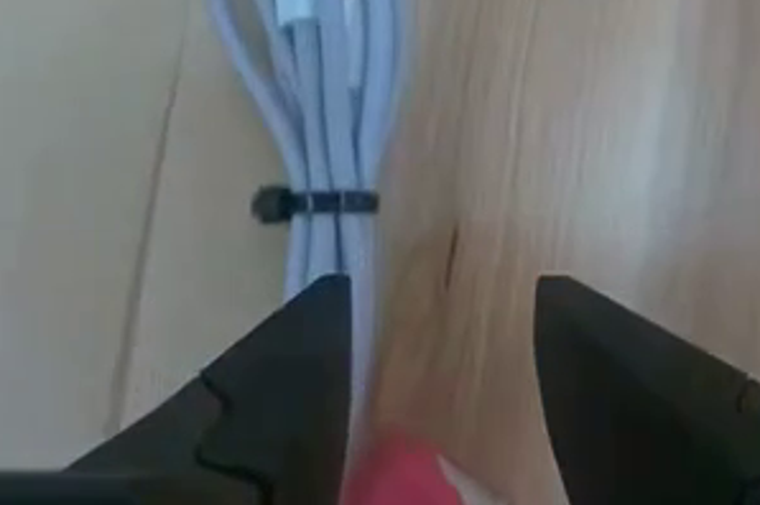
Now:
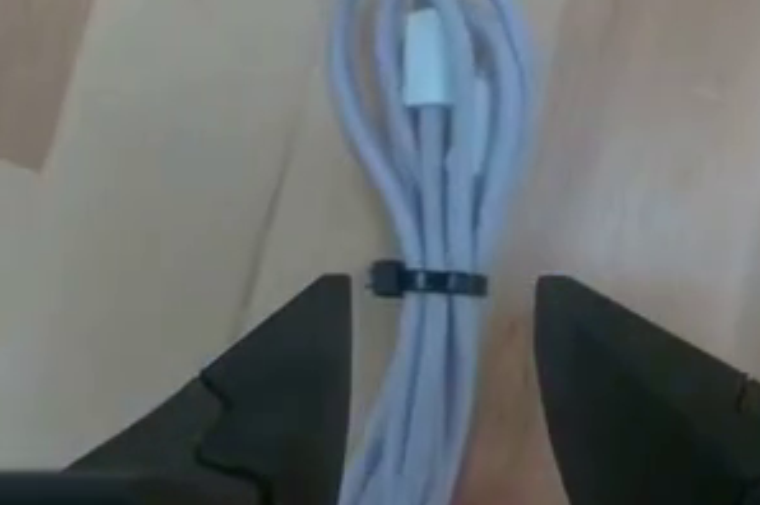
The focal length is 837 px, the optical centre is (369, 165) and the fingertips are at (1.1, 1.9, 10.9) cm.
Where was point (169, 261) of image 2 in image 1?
[63, 209]
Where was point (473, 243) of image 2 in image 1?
[355, 158]
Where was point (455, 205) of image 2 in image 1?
[334, 120]
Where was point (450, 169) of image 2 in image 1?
[325, 85]
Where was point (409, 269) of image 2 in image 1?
[295, 192]
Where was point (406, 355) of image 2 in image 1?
[299, 278]
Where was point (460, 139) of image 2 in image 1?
[332, 52]
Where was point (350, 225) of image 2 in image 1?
[239, 153]
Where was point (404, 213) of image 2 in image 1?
[286, 133]
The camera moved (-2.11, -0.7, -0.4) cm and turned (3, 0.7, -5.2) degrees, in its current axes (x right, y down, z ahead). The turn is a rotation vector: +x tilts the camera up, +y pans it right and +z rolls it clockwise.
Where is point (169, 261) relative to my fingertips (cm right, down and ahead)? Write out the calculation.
In image 1: (63, 209)
Lens distortion: small
With the camera's turn undone = (63, 209) rotated by (-3, -0.7, 5.2) degrees = (46, 225)
Parallax in x = 46 - 169 = -123 px
Pixels from centre = 46 - 369 = -323 px
Depth = (focal length · move right - pixels from centre · move ahead) / parallax = (837 · (-2.11) - (-323) · (-0.4)) / (-123) = (-1766.07 - 129.2) / (-123) = -1895.27 / (-123) = 15.4 cm
Right of the camera = (x - centre x) · depth / focal length = (169 - 369) · 15.4 / 837 = -3.7 cm
Down from the camera = (y - centre y) · depth / focal length = (261 - 165) · 15.4 / 837 = 1.8 cm
From the fingertips = (right, down, depth) - fingertips = (-3.7, 1.8, 15.4) - (1.1, 1.9, 10.9) = (-4.8, -0.1, 4.5) cm
Between the fingers? no
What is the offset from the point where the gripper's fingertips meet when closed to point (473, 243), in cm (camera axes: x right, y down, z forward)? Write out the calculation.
In image 1: (355, 158)
Lens distortion: small
With the camera's turn undone = (355, 158) rotated by (-3, -0.7, 5.2) degrees = (343, 200)
Parallax in x = 343 - 473 = -130 px
Pixels from centre = 343 - 369 = -26 px
Depth = (focal length · move right - pixels from centre · move ahead) / parallax = (837 · (-2.11) - (-26) · (-0.4)) / (-130) = (-1766.07 - 10.4) / (-130) = -1776.47 / (-130) = 13.7 cm
Right of the camera = (x - centre x) · depth / focal length = (473 - 369) · 13.7 / 837 = 1.7 cm
Down from the camera = (y - centre y) · depth / focal length = (243 - 165) · 13.7 / 837 = 1.3 cm
From the fingertips = (right, down, depth) - fingertips = (1.7, 1.3, 13.7) - (1.1, 1.9, 10.9) = (0.6, -0.6, 2.8) cm
Between the fingers? no
